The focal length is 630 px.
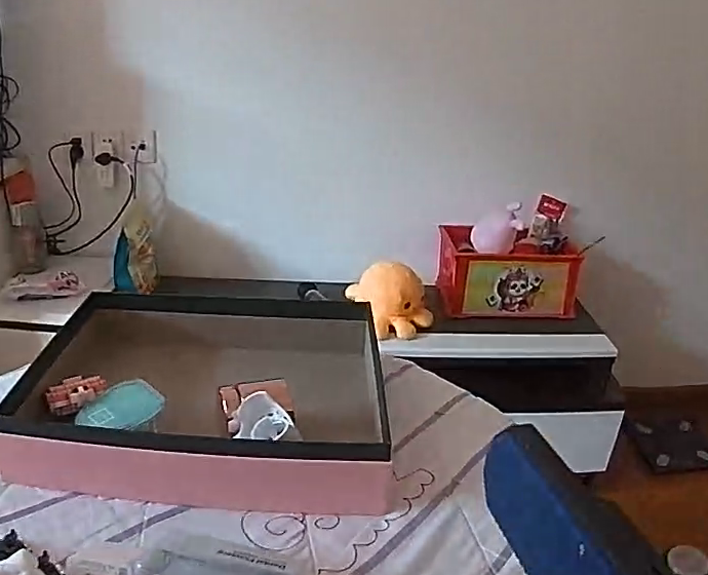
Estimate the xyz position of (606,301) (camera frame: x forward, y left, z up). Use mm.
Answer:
(1741, -742, -47)

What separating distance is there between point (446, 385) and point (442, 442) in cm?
9.1

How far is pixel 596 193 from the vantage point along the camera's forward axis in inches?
64.17

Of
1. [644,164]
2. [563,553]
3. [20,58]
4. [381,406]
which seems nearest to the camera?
[563,553]

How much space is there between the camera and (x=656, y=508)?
1434 mm

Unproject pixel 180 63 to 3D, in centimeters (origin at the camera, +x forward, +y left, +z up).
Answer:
(146.1, 41.9, 55.9)

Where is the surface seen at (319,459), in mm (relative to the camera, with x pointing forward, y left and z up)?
(405, 20, -112)

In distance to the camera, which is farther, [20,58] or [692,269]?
[692,269]

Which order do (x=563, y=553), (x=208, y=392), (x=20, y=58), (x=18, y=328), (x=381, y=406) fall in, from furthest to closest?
1. (x=20, y=58)
2. (x=18, y=328)
3. (x=208, y=392)
4. (x=381, y=406)
5. (x=563, y=553)

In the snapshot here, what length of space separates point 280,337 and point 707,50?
157.2 centimetres

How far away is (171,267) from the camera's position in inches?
64.77

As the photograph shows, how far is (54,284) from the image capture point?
135.6 centimetres

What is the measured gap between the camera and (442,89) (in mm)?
1522

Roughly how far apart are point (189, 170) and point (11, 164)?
18.77 inches

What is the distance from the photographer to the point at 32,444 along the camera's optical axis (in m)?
0.394

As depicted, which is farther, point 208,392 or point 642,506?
point 642,506

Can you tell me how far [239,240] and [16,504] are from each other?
4.189 ft

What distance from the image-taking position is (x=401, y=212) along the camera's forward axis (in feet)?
5.324

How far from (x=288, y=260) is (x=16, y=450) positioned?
4.178 feet

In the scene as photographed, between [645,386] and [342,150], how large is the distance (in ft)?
3.960

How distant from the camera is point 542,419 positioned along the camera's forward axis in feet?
4.573

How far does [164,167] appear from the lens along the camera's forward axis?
1.551 m

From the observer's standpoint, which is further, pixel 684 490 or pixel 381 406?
pixel 684 490
